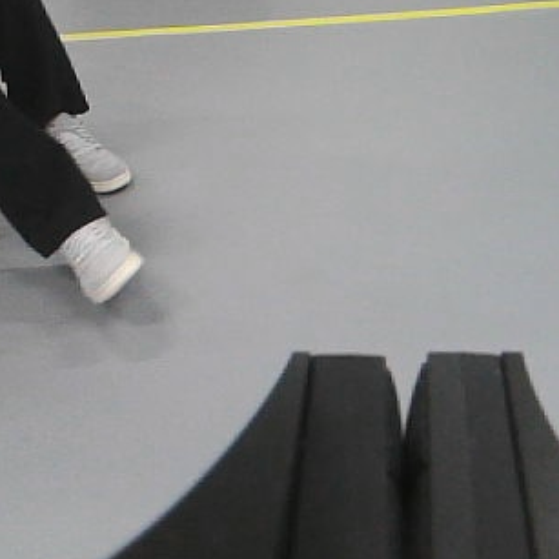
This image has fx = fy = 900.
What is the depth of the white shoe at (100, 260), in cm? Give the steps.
Actual span ≈ 12.5 cm
Opposite edges: (77, 232), (122, 286)
Span in the image = √((122 − 77)² + (286 − 232)²) = 70 px
Distance = focal length × actual span / span in the image = 900 × 12.5 / 70 = 160.7 cm
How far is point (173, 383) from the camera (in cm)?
141.6
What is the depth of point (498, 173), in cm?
190.4
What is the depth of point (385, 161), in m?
1.974
